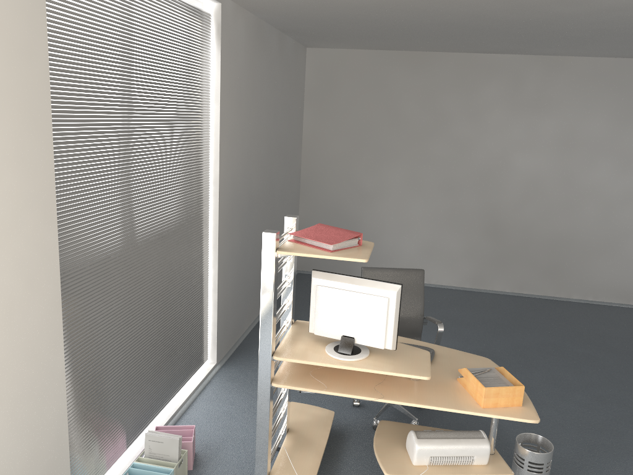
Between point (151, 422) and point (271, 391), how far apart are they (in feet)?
3.83

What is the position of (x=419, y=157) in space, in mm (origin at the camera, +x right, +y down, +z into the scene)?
(1322, -1028, 7042)

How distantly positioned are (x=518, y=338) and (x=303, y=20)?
151 inches

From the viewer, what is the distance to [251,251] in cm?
540

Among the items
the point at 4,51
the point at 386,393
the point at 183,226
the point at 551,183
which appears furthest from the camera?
the point at 551,183

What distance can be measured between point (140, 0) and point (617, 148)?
228 inches

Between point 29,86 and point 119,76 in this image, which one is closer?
point 29,86

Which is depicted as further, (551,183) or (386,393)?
(551,183)

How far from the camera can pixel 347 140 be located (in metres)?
7.17

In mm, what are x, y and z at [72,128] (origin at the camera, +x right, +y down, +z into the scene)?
(-1145, -511, 2567)

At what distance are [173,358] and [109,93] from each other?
196cm

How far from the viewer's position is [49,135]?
2312mm

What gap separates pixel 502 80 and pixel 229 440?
5.26m

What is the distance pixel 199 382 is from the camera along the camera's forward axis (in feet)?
14.2

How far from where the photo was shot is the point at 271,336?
115 inches

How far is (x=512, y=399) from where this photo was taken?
2852mm

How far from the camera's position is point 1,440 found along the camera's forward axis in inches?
86.3

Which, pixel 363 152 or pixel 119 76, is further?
pixel 363 152

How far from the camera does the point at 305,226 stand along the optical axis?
7.51 m

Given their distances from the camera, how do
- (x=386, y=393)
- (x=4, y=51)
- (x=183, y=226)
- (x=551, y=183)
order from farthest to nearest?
(x=551, y=183), (x=183, y=226), (x=386, y=393), (x=4, y=51)

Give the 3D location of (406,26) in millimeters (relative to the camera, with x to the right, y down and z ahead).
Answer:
(820, -1925, 4998)

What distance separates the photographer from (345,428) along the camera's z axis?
3.89 metres

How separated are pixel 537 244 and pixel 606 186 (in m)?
1.06
